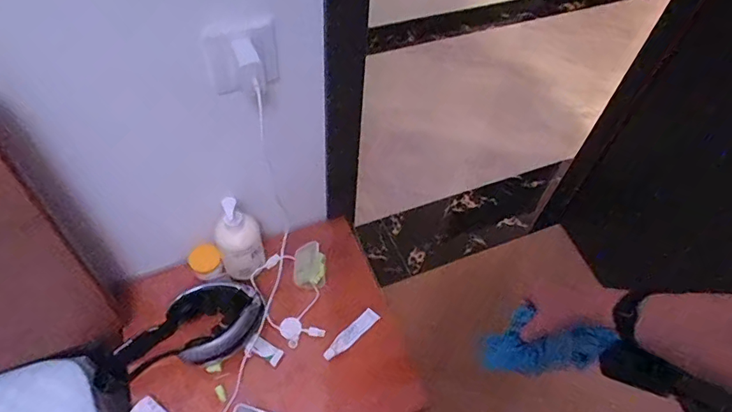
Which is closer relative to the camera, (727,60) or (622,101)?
(727,60)

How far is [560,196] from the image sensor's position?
4.367 ft

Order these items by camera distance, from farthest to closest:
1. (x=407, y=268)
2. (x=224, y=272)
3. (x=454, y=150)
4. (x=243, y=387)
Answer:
1. (x=454, y=150)
2. (x=407, y=268)
3. (x=224, y=272)
4. (x=243, y=387)

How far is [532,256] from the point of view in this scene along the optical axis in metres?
1.33

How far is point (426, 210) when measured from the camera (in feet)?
4.82

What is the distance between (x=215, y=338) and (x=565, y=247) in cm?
98.3

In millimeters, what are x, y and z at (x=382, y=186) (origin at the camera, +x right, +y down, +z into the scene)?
(54, -65, 1612)

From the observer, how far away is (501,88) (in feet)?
5.18

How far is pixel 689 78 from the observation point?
914 mm

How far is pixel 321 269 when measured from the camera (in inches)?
34.62

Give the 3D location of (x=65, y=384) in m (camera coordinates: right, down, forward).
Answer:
(-0.468, 0.278, 0.754)

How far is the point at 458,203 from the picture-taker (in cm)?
147.6

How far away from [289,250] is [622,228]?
0.88 meters

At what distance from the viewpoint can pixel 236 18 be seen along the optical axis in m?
0.69

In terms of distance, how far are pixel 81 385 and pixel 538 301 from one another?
1012mm

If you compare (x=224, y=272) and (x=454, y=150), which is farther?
(x=454, y=150)

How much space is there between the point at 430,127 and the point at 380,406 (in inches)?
39.00

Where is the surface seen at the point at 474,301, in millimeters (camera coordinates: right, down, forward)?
(282, 250, 1260)

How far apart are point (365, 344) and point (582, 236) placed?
0.81m

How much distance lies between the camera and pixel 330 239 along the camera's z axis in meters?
0.92

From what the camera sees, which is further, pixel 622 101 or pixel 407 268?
pixel 407 268

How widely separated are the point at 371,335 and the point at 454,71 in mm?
1007

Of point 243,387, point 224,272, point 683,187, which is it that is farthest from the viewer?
point 683,187
